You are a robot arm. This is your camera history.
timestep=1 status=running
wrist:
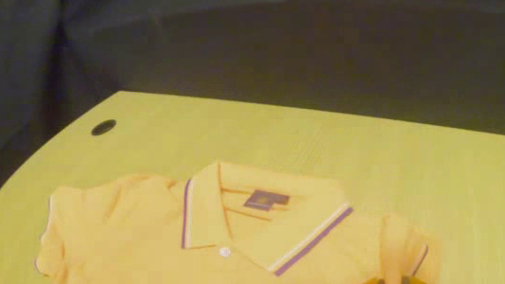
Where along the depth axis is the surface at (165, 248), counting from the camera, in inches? 10.4 inches
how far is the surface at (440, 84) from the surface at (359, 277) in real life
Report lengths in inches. 11.2 inches
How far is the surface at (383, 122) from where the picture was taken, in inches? 14.7 inches
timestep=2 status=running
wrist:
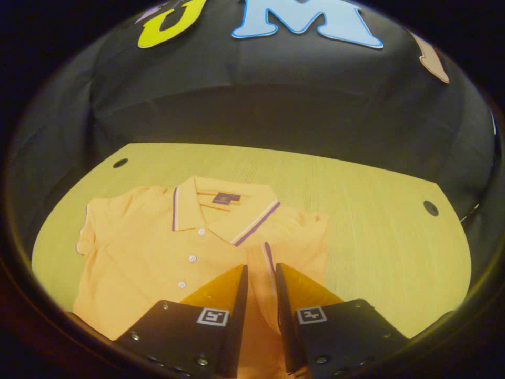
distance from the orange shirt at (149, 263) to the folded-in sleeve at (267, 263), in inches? 6.0 inches
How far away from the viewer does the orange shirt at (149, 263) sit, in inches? 6.6 inches
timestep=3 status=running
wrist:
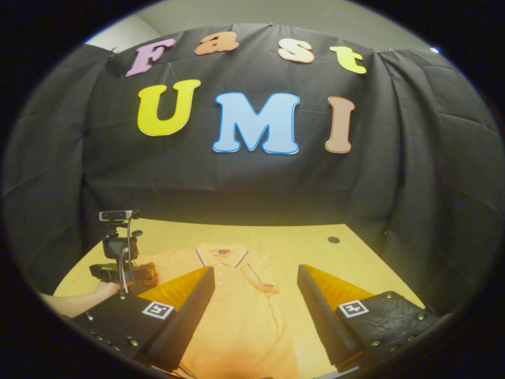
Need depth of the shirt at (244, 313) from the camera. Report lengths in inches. 11.7 inches
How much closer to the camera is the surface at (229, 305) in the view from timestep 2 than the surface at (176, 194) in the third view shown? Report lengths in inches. 23.6 inches
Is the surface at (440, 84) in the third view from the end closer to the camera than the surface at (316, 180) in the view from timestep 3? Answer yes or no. yes
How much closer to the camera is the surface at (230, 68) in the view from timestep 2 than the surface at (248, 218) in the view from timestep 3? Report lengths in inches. 17.4 inches
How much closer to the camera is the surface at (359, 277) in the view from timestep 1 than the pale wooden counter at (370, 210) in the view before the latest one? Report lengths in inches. 1.4 inches
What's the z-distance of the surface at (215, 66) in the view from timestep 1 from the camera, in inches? 19.1 inches
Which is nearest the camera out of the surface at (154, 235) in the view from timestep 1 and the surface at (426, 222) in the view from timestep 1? the surface at (426, 222) in the view from timestep 1
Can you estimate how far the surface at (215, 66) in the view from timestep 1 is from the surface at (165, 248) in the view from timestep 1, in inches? 12.9 inches
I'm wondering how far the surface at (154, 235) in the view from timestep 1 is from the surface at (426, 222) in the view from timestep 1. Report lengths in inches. 10.3 inches
